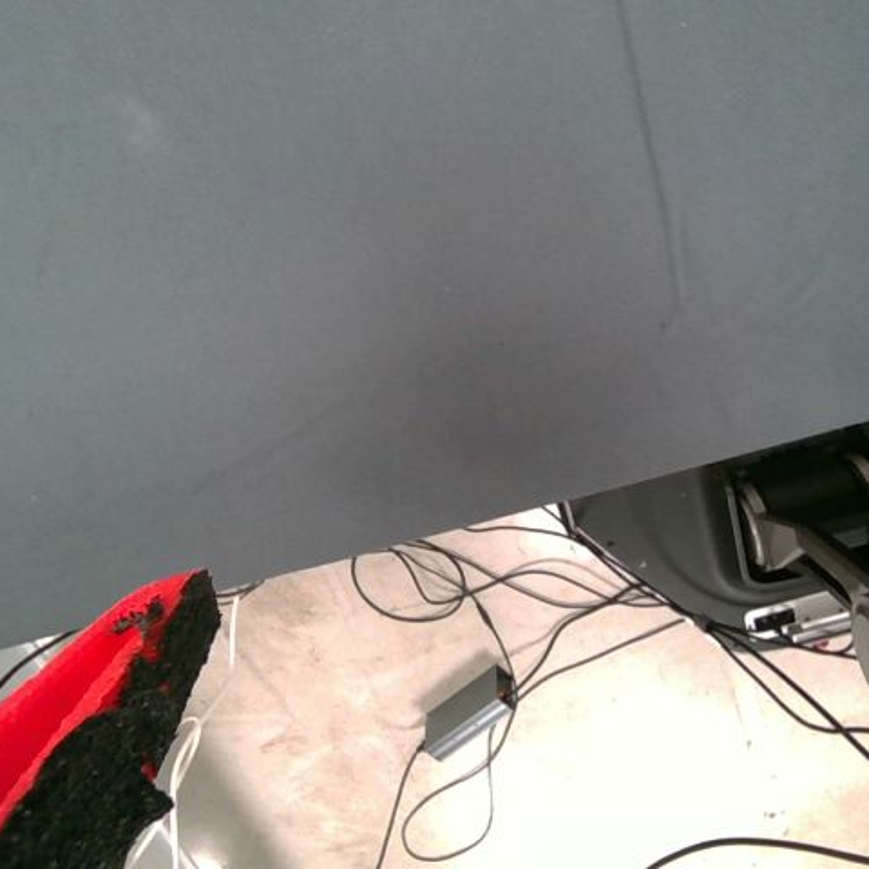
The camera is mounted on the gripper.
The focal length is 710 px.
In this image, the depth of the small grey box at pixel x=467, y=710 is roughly 1.62 m.
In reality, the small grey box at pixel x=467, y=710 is 0.10 m wide.
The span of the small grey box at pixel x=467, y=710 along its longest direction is 0.28 m.
